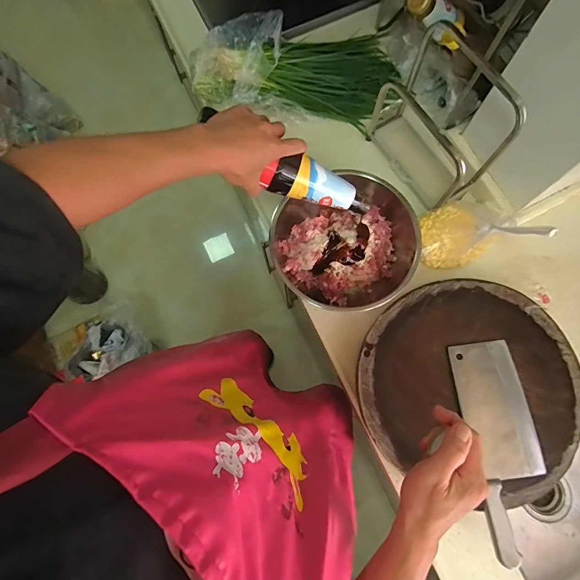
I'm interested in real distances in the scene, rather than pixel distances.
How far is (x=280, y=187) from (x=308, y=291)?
9.09 inches

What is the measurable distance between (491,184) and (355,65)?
38.9cm

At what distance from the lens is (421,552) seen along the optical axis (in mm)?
354

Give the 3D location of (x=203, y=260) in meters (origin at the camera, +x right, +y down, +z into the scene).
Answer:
(-0.385, -0.129, 1.618)

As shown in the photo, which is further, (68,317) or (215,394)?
(68,317)

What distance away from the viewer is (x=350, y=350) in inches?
26.38

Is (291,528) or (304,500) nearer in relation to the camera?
(291,528)

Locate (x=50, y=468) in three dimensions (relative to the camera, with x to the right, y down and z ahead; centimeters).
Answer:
(-12.4, 9.3, 19.0)

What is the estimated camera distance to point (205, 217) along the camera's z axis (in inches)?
65.42

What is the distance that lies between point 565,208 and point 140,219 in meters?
1.562

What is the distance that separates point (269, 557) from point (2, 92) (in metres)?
1.886

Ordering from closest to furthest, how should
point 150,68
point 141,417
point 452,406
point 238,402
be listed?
point 141,417
point 238,402
point 452,406
point 150,68

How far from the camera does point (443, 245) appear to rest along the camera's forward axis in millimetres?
666

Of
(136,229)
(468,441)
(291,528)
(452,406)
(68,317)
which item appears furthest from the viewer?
(136,229)

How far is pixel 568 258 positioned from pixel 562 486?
1.686ft

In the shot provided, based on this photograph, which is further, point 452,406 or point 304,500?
point 452,406

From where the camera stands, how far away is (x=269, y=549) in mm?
260

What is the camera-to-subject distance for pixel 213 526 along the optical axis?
8.45 inches

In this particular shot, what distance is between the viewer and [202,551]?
20.1cm

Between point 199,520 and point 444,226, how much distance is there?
626mm

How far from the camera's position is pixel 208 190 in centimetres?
166.1

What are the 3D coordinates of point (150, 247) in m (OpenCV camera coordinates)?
(-0.627, -0.193, 1.643)

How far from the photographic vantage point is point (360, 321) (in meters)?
0.678
